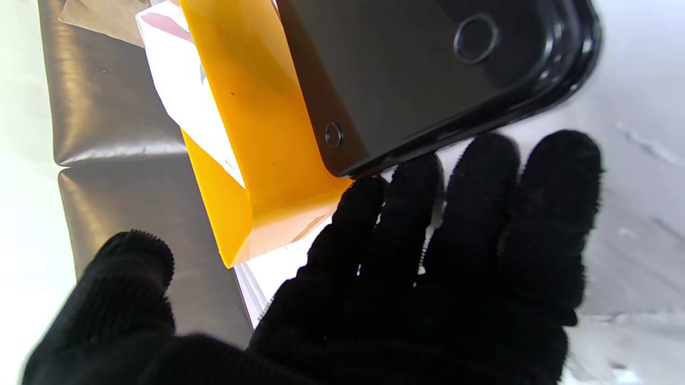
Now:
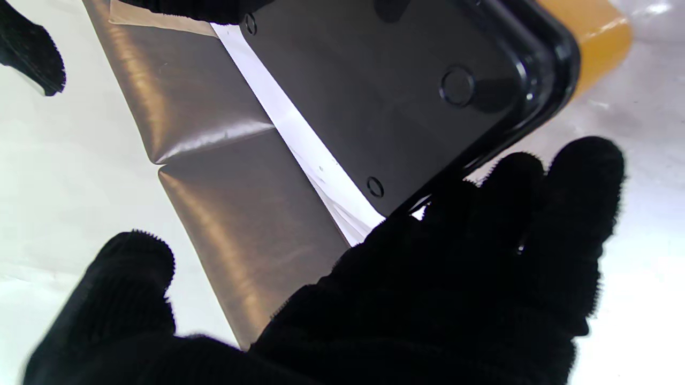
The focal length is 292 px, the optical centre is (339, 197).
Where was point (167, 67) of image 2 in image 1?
[104, 75]
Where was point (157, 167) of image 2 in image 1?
[60, 168]
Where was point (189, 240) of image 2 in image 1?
[70, 246]
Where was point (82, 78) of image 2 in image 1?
[9, 67]
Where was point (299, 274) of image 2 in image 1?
[175, 295]
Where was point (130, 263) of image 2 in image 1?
on the gripper
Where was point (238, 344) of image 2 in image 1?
hidden
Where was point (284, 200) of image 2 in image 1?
[183, 223]
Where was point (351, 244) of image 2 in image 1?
[236, 275]
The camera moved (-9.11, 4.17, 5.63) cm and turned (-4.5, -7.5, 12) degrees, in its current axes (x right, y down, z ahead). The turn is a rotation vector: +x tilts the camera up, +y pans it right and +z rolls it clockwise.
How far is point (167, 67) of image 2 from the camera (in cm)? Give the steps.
Match in image 1: (104, 75)
Lens distortion: small
With the camera's turn undone = (104, 75) rotated by (4.5, 7.5, -12) degrees = (135, 105)
Parallax in y = 105 - 67 = 38 px
Pixels from centre = 105 - 197 = -92 px
Depth = (focal length * move down - pixels from centre * move ahead) / parallax = (292 * 4.17 - (-92) * 5.63) / 38 = (1217.64 - (-517.96)) / 38 = 1735.6 / 38 = 45.7 cm
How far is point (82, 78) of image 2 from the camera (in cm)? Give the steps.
Match in image 1: (9, 67)
Lens distortion: too large to triangulate
Estimated depth ~ 39.9 cm
